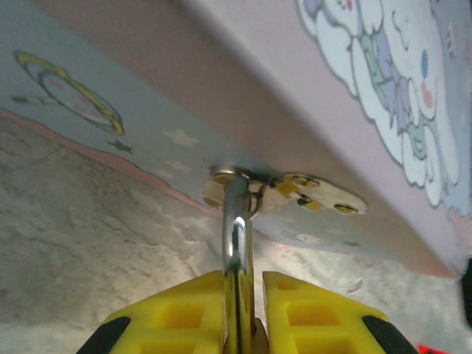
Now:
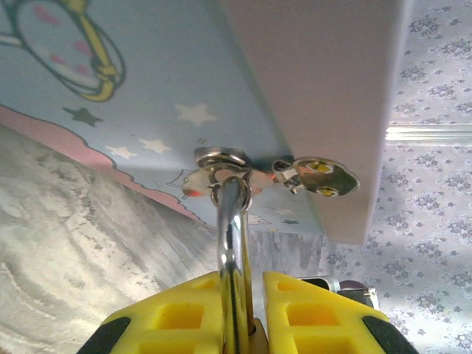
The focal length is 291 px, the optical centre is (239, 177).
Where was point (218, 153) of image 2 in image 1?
moved
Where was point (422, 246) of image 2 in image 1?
out of view
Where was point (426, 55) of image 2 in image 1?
out of view
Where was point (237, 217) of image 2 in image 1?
moved
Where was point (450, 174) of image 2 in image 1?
out of view
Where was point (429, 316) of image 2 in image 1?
out of view
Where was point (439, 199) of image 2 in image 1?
out of view
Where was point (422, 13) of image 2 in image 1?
out of view
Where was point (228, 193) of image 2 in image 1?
moved
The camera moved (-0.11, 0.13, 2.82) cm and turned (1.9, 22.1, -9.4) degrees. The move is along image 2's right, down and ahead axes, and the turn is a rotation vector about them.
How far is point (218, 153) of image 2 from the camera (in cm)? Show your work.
In image 1: it moved, so can't triangulate
Depth by eye ~ 6.8 cm
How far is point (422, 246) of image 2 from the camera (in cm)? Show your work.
In image 1: out of view, so can't triangulate
Depth by eye ~ 65.9 cm
